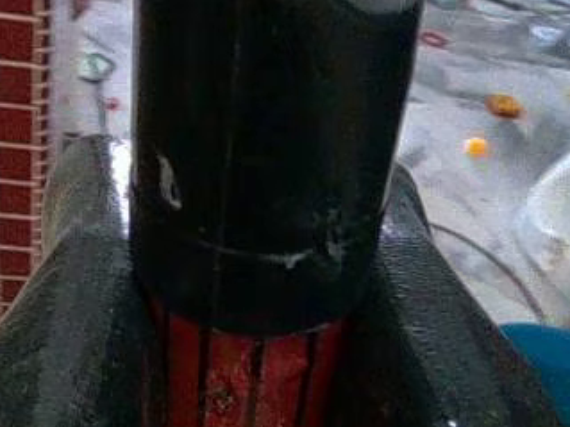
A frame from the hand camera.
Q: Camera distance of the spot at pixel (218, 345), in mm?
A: Somewhere near 67 mm.
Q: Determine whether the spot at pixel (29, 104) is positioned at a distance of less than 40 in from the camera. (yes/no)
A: yes
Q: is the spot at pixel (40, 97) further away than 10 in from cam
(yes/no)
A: yes
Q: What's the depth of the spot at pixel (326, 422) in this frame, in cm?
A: 7.9 cm from the camera.
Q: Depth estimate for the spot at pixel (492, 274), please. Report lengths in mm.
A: The camera is 1375 mm from the spot at pixel (492, 274).
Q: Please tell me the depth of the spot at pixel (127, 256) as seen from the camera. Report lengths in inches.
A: The camera is 2.7 in from the spot at pixel (127, 256).
